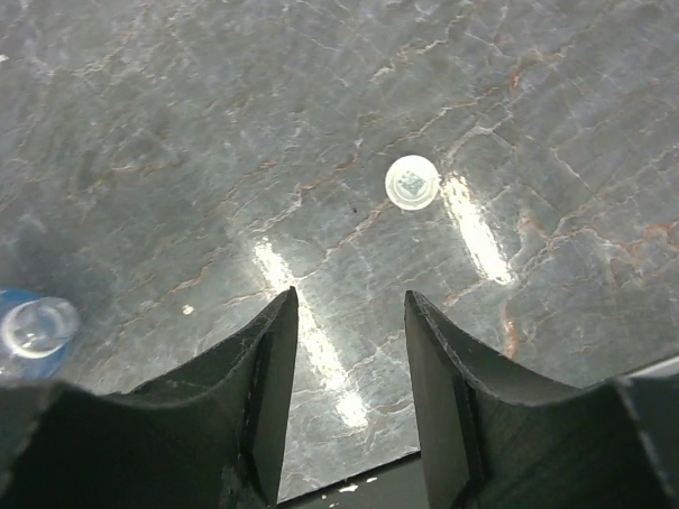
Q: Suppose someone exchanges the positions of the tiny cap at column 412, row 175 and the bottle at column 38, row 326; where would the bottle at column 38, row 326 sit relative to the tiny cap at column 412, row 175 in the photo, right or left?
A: right
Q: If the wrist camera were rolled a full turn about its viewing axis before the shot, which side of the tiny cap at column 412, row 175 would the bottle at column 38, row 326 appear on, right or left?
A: left
